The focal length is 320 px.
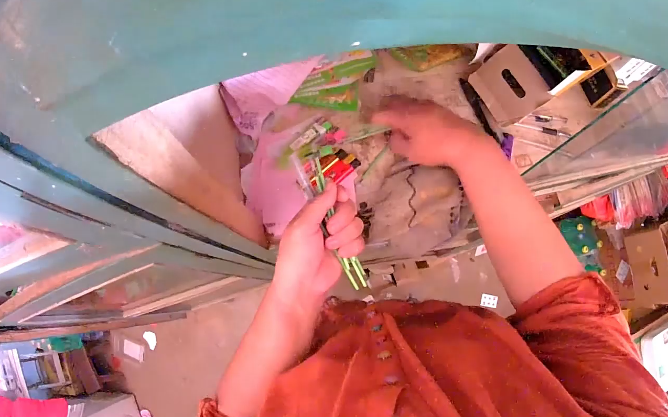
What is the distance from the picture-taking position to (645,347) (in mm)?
653

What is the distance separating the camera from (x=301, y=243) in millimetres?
346

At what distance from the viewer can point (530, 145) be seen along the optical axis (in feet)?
1.47

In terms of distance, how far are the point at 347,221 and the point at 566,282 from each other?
0.25 meters

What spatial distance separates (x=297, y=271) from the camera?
34.4cm

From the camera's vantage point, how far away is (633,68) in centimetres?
36.2

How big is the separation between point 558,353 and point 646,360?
1106mm

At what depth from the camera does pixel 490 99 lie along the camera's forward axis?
1.433 ft

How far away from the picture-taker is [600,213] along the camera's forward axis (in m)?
0.82

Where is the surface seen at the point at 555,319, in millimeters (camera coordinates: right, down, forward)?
(209, 108, 243)

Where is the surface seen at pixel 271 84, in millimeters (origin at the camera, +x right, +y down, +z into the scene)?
(-92, -172, 423)

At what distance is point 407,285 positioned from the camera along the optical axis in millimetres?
1134

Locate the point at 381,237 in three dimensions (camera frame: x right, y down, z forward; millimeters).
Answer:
(64, 39, 426)

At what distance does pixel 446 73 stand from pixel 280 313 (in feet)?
1.43

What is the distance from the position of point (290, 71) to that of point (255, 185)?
0.552 ft

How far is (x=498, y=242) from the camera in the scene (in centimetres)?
32.6
